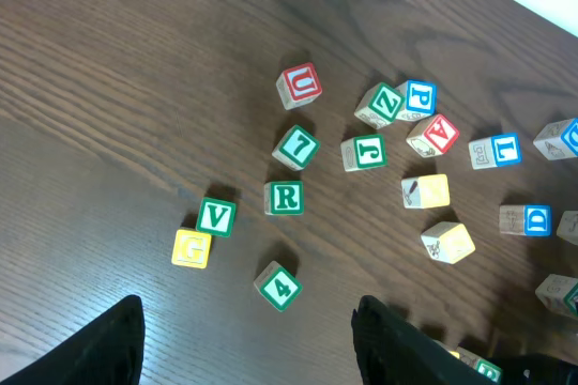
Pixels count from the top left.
Q1. I want to know the distance between the gripper fingertips and the green-framed cube located at <218, 210>.
A1. approx. 8.3 in

Q2. How far do the arm's fingertips sit from the yellow-faced cube located at <191, 249>?
A2. approx. 8.3 in

